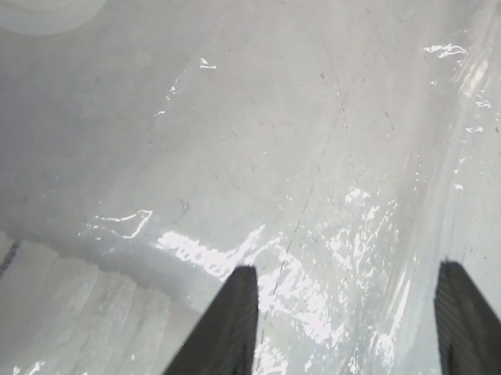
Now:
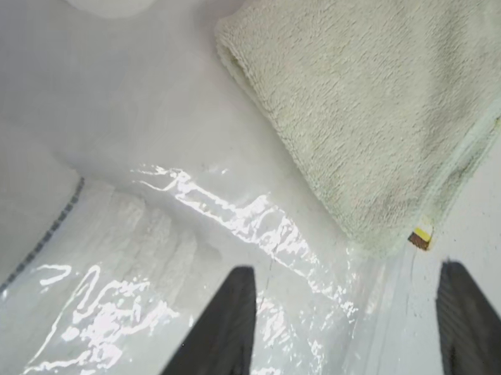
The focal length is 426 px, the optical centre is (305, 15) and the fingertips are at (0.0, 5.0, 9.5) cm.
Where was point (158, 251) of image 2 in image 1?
[113, 336]
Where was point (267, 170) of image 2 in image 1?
[261, 200]
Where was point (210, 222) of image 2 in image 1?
[193, 272]
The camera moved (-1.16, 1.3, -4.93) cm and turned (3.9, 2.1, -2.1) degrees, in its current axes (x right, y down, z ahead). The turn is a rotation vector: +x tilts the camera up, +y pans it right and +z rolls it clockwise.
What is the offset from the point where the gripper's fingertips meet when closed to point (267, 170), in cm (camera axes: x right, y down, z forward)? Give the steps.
Same point in image 1: (261, 200)
Lens distortion: small
Corrected for the turn = (261, 200) rotated by (-3.9, -2.1, 2.1) degrees = (236, 234)
Disparity in y = 234 - 170 = 64 px
Pixels from centre = 234 - 15 = 219 px
Depth = (focal length * move down - pixels from centre * move ahead) / disparity = (426 * 1.3 - 219 * (-4.93)) / 64 = (553.8 - (-1079.67)) / 64 = 1633.47 / 64 = 25.5 cm
Right of the camera ~ -2.3 cm
Down from the camera ~ 8.7 cm
From the fingertips = (right, down, depth) - fingertips = (-2.3, 8.7, 25.5) - (0.0, 5.0, 9.5) = (-2.3, 3.7, 16.0) cm
Between the fingers? no
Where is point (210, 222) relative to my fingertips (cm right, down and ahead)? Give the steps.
Same point in image 1: (193, 272)
Lens distortion: small
Corrected for the turn = (193, 272) rotated by (-3.9, -2.1, 2.1) degrees = (160, 312)
Disparity in y = 312 - 222 = 90 px
Pixels from centre = 312 - 15 = 297 px
Depth = (focal length * move down - pixels from centre * move ahead) / disparity = (426 * 1.3 - 297 * (-4.93)) / 90 = (553.8 - (-1464.21)) / 90 = 2018.01 / 90 = 22.4 cm
Right of the camera ~ -5.0 cm
Down from the camera ~ 10.2 cm
From the fingertips = (right, down, depth) - fingertips = (-5.0, 10.2, 22.4) - (0.0, 5.0, 9.5) = (-5.0, 5.2, 12.9) cm
Between the fingers? no
